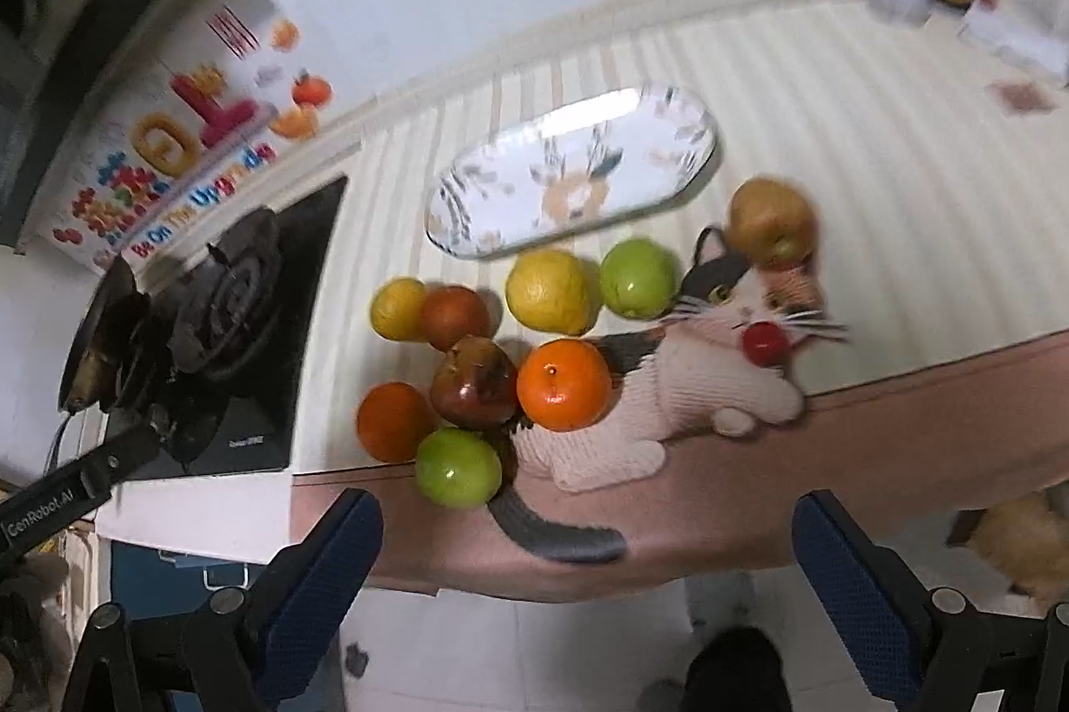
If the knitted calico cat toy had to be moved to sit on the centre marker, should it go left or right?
left
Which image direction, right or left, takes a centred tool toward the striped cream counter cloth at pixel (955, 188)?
right
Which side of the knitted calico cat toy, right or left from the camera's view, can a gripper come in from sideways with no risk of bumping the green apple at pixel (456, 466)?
right
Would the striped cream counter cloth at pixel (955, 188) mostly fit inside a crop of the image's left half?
no
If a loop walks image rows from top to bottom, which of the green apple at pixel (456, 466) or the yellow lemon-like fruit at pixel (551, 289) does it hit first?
the yellow lemon-like fruit
